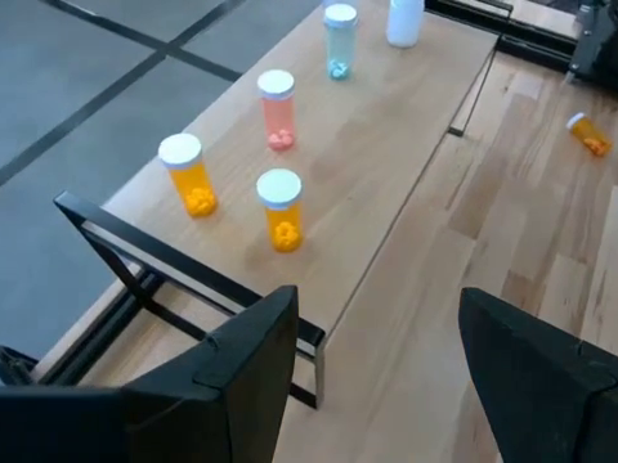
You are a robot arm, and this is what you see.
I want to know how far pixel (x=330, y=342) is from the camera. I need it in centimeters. 41.5 centimeters
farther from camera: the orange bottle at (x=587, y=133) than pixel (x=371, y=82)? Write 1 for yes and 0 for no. 1
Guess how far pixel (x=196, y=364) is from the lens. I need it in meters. 0.066 meters
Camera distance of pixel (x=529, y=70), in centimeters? 63.4 centimeters
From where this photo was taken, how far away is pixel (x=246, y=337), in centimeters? 7.6 centimeters
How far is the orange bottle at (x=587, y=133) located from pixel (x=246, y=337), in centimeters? 62.3 centimeters
